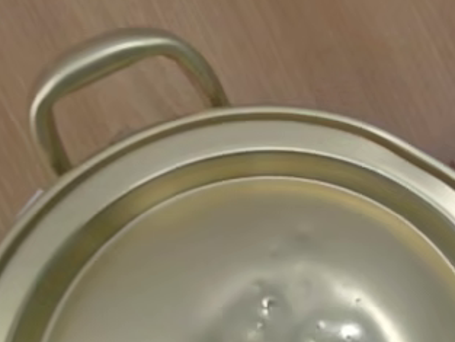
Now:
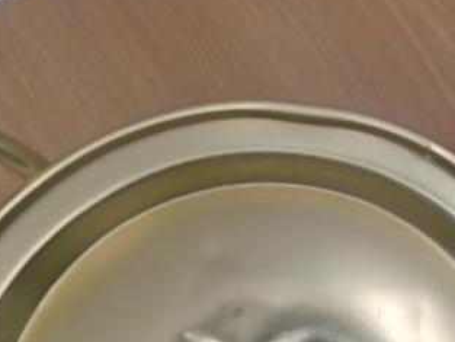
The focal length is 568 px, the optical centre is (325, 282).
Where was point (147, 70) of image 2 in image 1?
[267, 15]
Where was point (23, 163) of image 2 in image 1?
[198, 69]
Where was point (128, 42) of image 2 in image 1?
out of view
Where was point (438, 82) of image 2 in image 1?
out of view
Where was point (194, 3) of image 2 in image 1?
out of view
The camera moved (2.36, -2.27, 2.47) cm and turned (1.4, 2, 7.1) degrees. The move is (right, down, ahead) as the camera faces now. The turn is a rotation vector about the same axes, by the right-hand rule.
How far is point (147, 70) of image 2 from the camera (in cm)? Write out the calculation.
Match in image 1: (267, 15)
Lens distortion: small
Corrected for the turn = (267, 15) rotated by (-1.4, -2, -7.1) degrees = (216, 41)
Disparity in x = 216 - 147 = 69 px
Pixels from centre = 216 - 325 = -109 px
Depth = (focal length · move right - pixels from centre · move ahead) / disparity = (568 · 2.36 - (-109) · 2.47) / 69 = (1340.48 - (-269.23)) / 69 = 1609.71 / 69 = 23.3 cm
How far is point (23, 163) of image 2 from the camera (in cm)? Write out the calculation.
Match in image 1: (198, 69)
Lens distortion: small
Corrected for the turn = (198, 69) rotated by (-1.4, -2, -7.1) degrees = (154, 101)
Disparity in x = 154 - 23 = 131 px
Pixels from centre = 154 - 325 = -171 px
Depth = (focal length · move right - pixels from centre · move ahead) / disparity = (568 · 2.36 - (-171) · 2.47) / 131 = (1340.48 - (-422.37)) / 131 = 1762.85 / 131 = 13.5 cm
